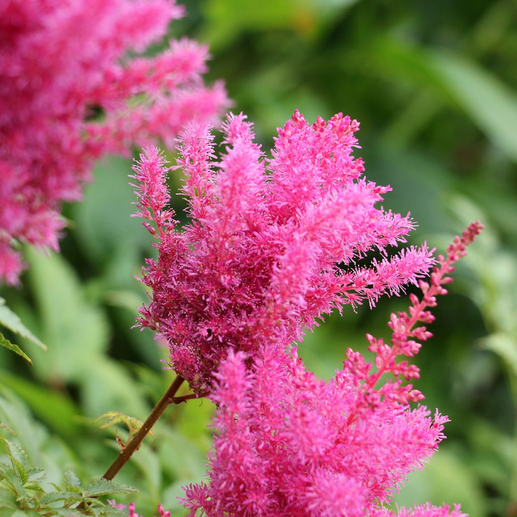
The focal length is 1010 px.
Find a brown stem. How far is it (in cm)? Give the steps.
Location: (144, 429)
Opposite edges: (106, 478), (182, 377)
Span in pixels = sqrt((182 - 106)**2 + (478 - 377)**2) = 126 px
True span ~ 3.5 cm
Depth = focal length * true span / span in pixels = 1010 * 3.5 / 126 = 28.1 cm
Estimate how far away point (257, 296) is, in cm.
27.1
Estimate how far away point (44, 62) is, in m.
0.214
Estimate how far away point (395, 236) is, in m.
0.281
